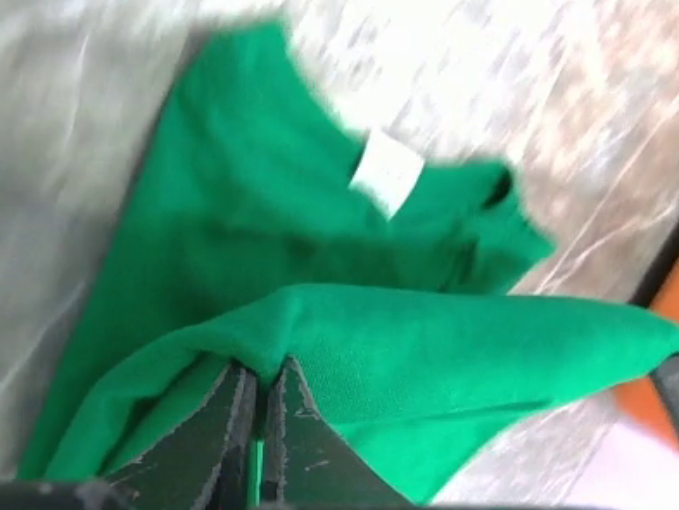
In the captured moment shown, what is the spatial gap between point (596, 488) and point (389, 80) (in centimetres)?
69.4

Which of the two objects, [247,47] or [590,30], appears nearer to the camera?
[247,47]

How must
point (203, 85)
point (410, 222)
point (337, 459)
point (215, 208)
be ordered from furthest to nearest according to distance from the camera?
point (410, 222) → point (215, 208) → point (203, 85) → point (337, 459)

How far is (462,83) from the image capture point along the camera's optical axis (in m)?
0.29

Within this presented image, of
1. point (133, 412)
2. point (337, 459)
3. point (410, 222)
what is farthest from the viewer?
point (410, 222)

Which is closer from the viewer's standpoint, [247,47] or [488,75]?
[247,47]

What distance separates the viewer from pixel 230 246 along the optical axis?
0.749 ft

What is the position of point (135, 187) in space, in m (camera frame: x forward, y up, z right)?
(0.199, 0.020, -0.061)

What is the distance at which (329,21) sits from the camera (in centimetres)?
22.4

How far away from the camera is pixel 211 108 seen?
0.666 feet

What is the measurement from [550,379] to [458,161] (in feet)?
0.39

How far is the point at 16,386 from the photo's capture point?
19.8 centimetres

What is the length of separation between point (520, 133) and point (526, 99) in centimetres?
1.8

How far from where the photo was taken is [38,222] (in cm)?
18.1

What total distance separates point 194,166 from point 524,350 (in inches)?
4.84

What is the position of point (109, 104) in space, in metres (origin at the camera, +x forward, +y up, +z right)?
(0.182, 0.041, -0.062)

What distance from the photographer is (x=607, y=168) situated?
433 mm

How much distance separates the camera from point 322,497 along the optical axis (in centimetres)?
7.5

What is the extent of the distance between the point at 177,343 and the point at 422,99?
6.22 inches

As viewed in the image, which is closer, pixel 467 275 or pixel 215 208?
pixel 215 208

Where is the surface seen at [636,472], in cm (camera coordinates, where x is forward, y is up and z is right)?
(77.5, -24.8, 33.7)

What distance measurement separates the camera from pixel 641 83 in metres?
0.41

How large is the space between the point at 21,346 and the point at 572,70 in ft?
0.94
